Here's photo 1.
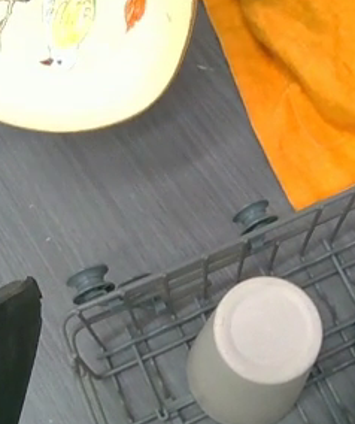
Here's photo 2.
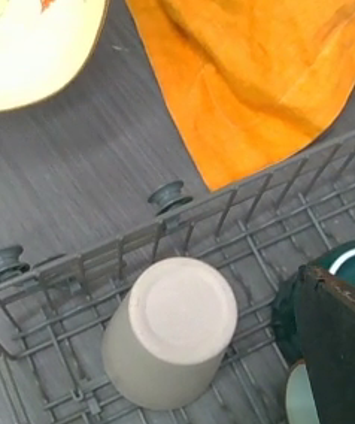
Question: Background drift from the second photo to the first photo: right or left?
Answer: right

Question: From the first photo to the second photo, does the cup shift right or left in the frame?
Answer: left

